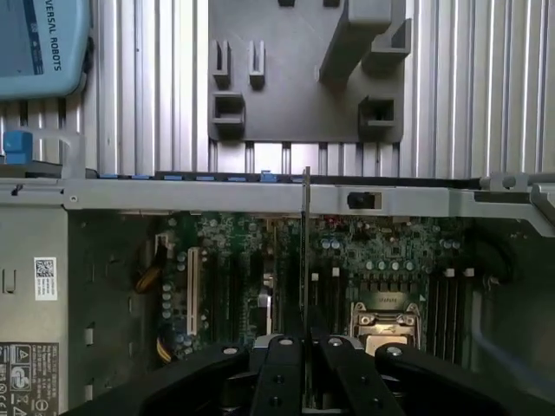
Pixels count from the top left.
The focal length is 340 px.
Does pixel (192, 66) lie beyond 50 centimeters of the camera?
Nope.
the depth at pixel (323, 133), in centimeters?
Roughly 36.2 centimeters.
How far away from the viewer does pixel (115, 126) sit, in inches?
Roughly 14.2 inches.
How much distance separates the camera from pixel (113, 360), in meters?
Roughly 0.262 meters.
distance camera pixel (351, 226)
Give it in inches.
Roughly 13.7 inches.
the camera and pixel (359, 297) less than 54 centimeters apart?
Yep.
